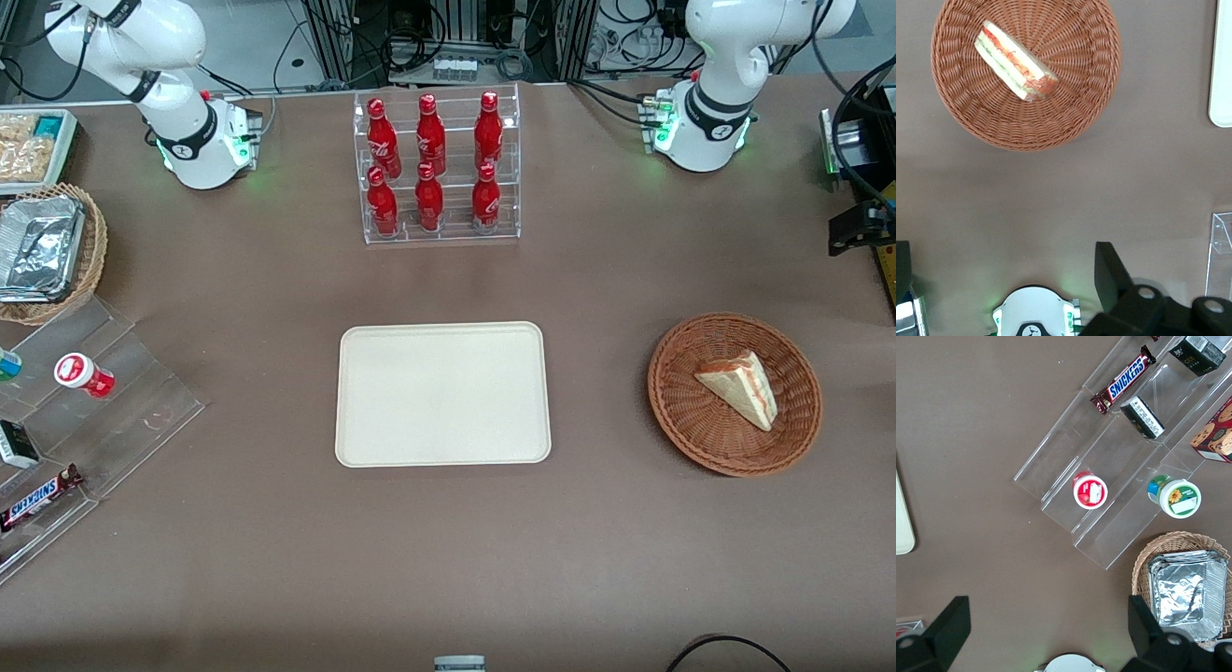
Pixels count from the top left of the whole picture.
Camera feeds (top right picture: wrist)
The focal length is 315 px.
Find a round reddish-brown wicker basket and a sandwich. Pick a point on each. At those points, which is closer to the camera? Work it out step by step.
Round reddish-brown wicker basket: at (1082, 101), depth ≈ 53.7 cm
Sandwich: at (1014, 61), depth ≈ 44.3 cm
Comparison: 44.3 < 53.7
Closer: sandwich
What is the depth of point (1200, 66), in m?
0.541
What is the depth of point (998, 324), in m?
0.707
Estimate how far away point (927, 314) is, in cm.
74.6
